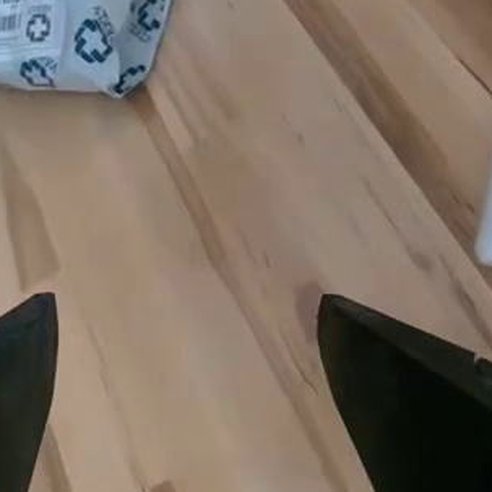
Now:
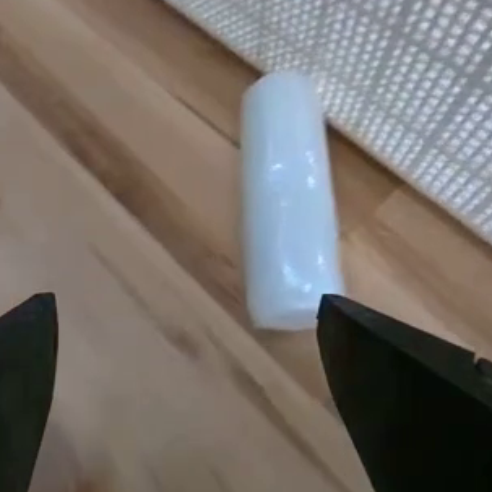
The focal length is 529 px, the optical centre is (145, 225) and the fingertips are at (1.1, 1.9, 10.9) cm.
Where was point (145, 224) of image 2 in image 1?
[409, 170]
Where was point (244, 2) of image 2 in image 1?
out of view
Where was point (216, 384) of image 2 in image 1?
[439, 292]
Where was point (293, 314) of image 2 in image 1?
out of view
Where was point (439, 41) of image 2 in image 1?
out of view
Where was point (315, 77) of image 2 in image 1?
out of view
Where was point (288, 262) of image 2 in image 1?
out of view
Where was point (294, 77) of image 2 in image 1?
out of view
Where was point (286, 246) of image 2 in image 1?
out of view
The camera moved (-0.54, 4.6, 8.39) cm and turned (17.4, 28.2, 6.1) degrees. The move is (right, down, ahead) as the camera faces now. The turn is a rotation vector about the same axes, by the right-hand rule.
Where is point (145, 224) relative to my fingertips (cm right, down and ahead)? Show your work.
Match in image 1: (409, 170)
Lens distortion: small
Corrected for the turn = (409, 170) rotated by (-17.4, -28.2, -6.1) degrees = (131, 320)
Disparity in y = 320 - 224 = 96 px
Pixels from centre = 320 - 225 = 95 px
Depth = (focal length * move down - pixels from centre * move ahead) / disparity = (529 * 4.6 - 95 * 8.39) / 96 = (2433.4 - 797.05) / 96 = 1636.35 / 96 = 17.0 cm
Right of the camera = (x - centre x) * depth / focal length = (145 - 145) * 17.0 / 529 = 0.0 cm
Down from the camera = (y - centre y) * depth / focal length = (224 - 225) * 17.0 / 529 = 0.0 cm
Offset = (right, down, depth) - fingertips = (0.0, 0.0, 17.0) - (1.1, 1.9, 10.9) = (-1.1, -1.9, 6.1) cm
Is that point where the fingertips would close? no
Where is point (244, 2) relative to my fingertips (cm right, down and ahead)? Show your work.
Match in image 1: out of view, so can't triangulate
Depth ≈ 17.2 cm
Right of the camera = (x - centre x) * depth / focal length = (244 - 145) * 17.2 / 529 = 3.2 cm
Down from the camera = (y - centre y) * depth / focal length = (2 - 225) * 17.2 / 529 = -7.3 cm
Offset = (right, down, depth) - fingertips = (3.2, -7.3, 17.2) - (1.1, 1.9, 10.9) = (2.1, -9.2, 6.3) cm
Is that point where the fingertips would close? no
